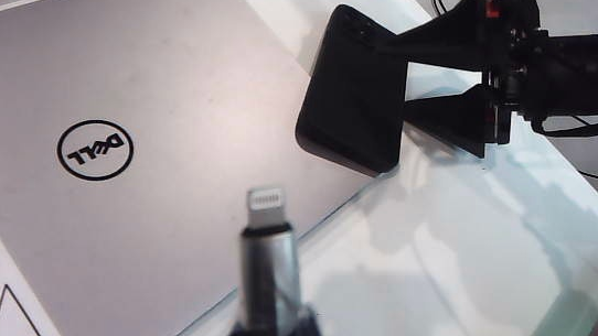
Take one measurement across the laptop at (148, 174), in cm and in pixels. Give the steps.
Physical span: about 22.4 cm
Endpoints: (16, 8), (235, 284)
Span in pixels = sqrt((235 - 16)^2 + (284 - 8)^2) = 352 px
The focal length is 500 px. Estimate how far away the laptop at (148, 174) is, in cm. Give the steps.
Depth = focal length * physical span / span in pixels = 500 * 22.4 / 352 = 31.8 cm
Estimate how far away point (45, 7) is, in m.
0.330
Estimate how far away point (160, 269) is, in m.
0.274
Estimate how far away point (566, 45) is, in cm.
33.6
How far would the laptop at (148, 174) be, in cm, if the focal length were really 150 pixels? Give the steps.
Depth = focal length * physical span / span in pixels = 150 * 22.4 / 352 = 9.5 cm
